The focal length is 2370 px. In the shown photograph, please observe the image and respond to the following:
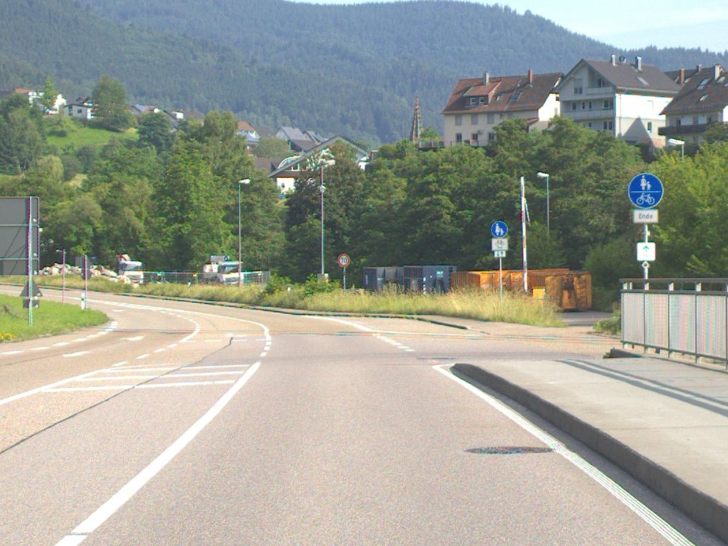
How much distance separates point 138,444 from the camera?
69.1 ft

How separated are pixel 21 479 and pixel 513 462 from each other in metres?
4.00

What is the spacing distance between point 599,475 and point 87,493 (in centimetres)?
402

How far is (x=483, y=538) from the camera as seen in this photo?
13.6 meters

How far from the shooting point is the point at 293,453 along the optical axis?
65.9 ft

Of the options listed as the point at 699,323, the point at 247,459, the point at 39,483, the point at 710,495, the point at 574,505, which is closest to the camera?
the point at 710,495

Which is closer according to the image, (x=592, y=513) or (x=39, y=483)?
(x=592, y=513)

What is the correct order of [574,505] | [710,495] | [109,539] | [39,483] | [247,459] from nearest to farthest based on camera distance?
[109,539] → [710,495] → [574,505] → [39,483] → [247,459]

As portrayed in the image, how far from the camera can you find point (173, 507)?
50.4 feet

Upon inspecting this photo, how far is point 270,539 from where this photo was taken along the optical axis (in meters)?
13.5

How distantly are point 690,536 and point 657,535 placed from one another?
0.63 ft

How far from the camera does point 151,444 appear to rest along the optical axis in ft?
69.0

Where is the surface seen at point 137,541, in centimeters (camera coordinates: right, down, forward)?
(-128, 150, 1339)

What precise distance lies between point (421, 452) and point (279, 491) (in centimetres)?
413

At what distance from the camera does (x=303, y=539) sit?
13.5 meters

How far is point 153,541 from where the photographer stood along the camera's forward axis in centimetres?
1339

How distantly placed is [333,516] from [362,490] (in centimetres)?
193

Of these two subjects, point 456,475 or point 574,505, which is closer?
point 574,505

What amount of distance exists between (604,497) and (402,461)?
340 cm

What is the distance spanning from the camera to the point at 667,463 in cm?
1681

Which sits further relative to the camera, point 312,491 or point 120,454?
point 120,454

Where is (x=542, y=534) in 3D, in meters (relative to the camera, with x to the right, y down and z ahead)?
(1.04, 1.52, 13.81)

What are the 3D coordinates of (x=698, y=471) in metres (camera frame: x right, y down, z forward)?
(2.25, 1.33, 15.88)
